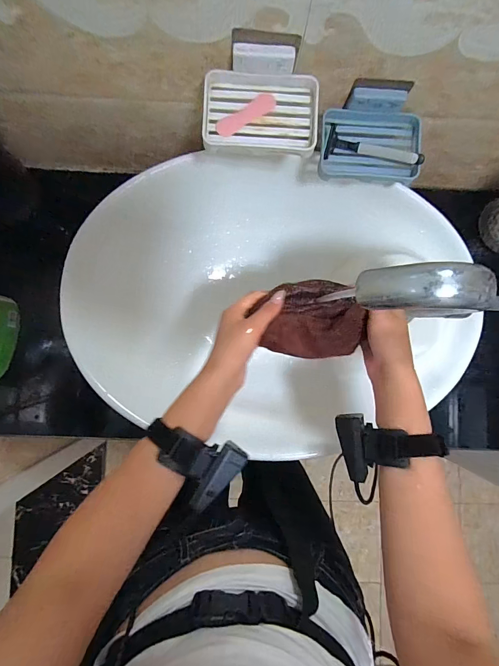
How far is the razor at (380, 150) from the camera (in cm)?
42.8
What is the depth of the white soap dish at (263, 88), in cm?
36.6
